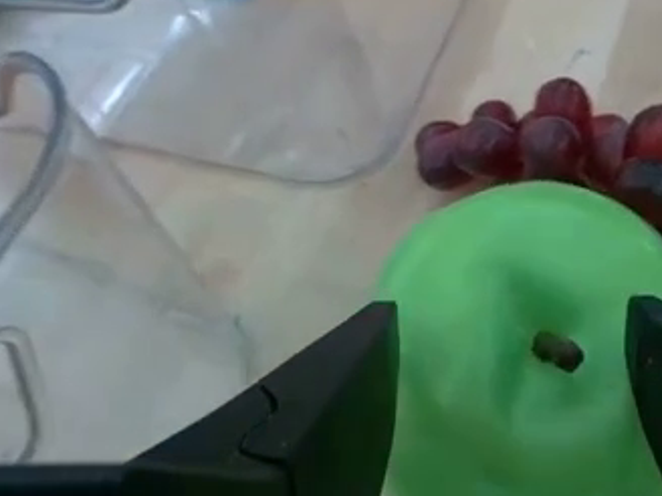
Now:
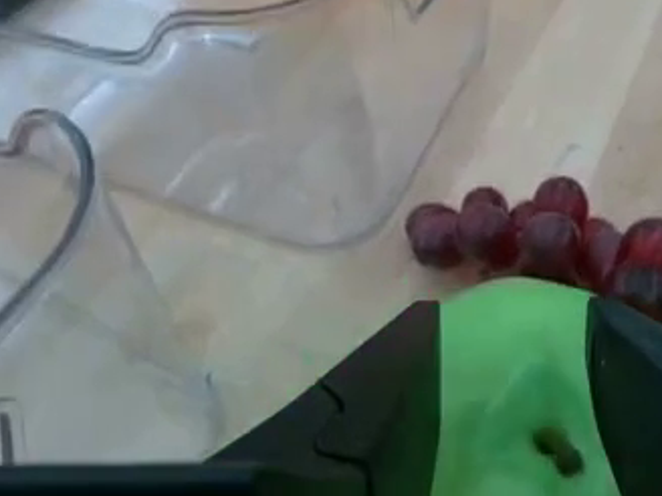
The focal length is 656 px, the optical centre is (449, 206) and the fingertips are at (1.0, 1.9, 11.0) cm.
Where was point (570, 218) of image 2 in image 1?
[568, 119]
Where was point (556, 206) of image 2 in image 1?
[557, 109]
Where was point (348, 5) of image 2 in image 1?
out of view
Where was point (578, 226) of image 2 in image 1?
[576, 126]
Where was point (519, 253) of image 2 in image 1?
[523, 161]
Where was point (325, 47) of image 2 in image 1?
out of view
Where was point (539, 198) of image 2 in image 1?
[540, 104]
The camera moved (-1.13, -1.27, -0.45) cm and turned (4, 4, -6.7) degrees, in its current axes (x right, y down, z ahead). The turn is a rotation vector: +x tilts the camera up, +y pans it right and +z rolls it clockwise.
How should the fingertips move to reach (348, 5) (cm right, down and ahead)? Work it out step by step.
Match in image 1: out of view, so can't triangulate
Depth ≈ 15.8 cm
Right of the camera = (x - centre x) × depth / focal length = (348 - 449) × 15.8 / 656 = -2.4 cm
Down from the camera = (y - centre y) × depth / focal length = (5 - 206) × 15.8 / 656 = -4.8 cm
Offset = (right, down, depth) - fingertips = (-2.4, -4.8, 15.8) - (1.0, 1.9, 11.0) = (-3.4, -6.7, 4.8) cm
Between the fingers? no
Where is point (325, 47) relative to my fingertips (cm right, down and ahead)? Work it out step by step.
Match in image 1: out of view, so can't triangulate
Depth ≈ 15.8 cm
Right of the camera = (x - centre x) × depth / focal length = (325 - 449) × 15.8 / 656 = -3.0 cm
Down from the camera = (y - centre y) × depth / focal length = (47 - 206) × 15.8 / 656 = -3.8 cm
Offset = (right, down, depth) - fingertips = (-3.0, -3.8, 15.8) - (1.0, 1.9, 11.0) = (-4.0, -5.7, 4.8) cm
Between the fingers? no
